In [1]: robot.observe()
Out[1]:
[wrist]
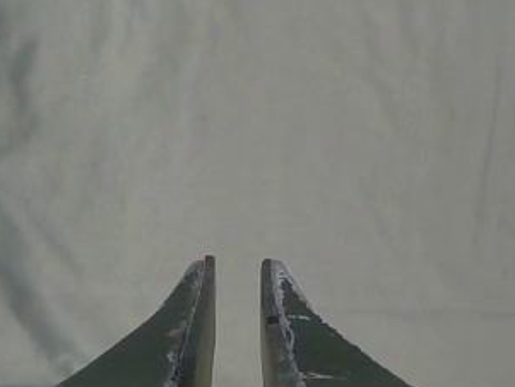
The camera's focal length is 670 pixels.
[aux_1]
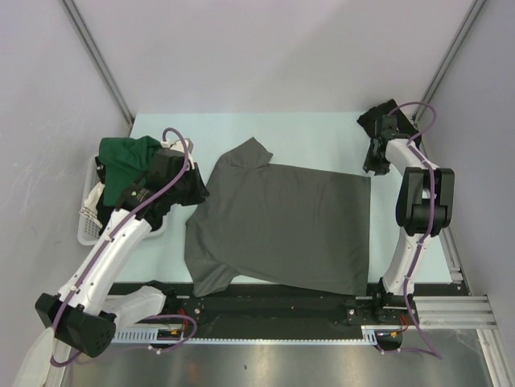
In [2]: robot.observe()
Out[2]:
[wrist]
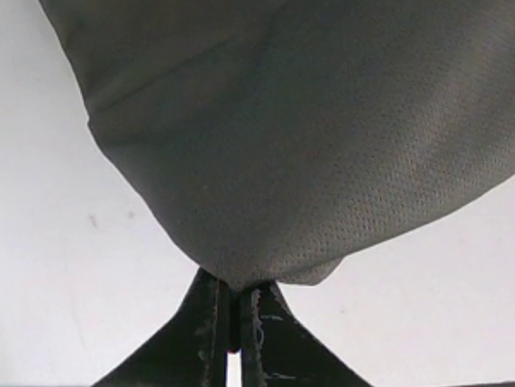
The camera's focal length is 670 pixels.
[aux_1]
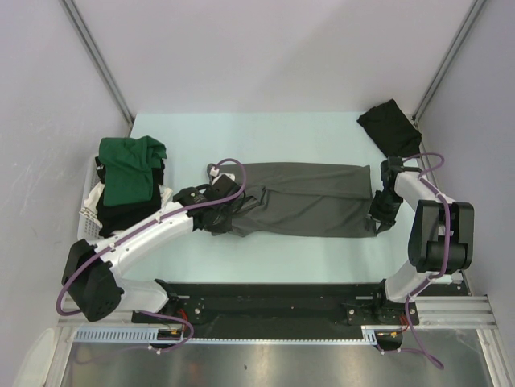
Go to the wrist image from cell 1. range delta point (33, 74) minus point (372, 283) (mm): -75
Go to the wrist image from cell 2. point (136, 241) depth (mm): 266
